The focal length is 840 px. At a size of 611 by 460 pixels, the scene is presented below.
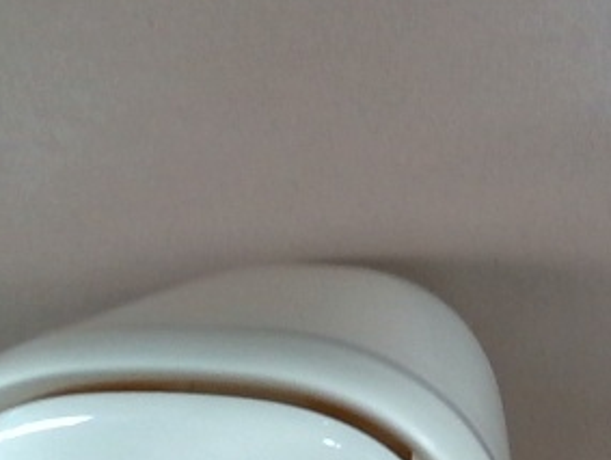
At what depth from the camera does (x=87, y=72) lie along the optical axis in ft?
0.97

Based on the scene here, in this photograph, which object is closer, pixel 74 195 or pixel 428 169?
pixel 428 169

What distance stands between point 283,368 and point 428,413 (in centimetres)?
2.7

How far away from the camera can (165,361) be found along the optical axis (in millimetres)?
153

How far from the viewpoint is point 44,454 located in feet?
0.52

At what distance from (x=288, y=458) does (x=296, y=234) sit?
5.63 inches

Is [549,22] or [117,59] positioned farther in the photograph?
[117,59]

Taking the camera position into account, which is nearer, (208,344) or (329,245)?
(208,344)

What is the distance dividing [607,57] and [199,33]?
0.424ft

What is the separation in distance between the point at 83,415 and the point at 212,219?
141 millimetres

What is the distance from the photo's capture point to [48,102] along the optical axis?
0.30 meters

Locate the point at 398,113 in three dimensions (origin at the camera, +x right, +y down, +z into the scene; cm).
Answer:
(3.0, -3.7, 27.3)

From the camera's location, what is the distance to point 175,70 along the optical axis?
0.29 m

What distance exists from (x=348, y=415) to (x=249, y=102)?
0.514 ft

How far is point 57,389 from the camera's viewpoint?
15.9 cm

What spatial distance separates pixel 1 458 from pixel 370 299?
9.8 cm

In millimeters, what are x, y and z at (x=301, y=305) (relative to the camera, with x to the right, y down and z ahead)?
(-1, 18, 202)

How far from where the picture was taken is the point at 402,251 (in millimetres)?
277

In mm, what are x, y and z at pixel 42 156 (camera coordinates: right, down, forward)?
(-86, -23, 301)

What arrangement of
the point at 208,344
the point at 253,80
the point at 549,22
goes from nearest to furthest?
the point at 208,344, the point at 549,22, the point at 253,80

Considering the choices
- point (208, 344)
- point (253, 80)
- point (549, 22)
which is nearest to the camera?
point (208, 344)

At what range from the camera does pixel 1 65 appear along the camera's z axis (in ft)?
0.99

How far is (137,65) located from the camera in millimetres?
290
